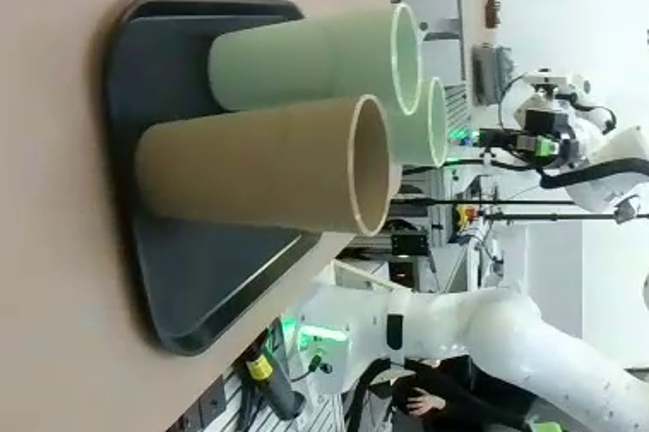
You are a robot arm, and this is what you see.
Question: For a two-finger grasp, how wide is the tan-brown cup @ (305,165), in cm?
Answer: 7.0cm.

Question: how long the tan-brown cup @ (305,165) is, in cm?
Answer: 17.3cm.

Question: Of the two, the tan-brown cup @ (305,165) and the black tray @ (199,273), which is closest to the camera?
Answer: The tan-brown cup.

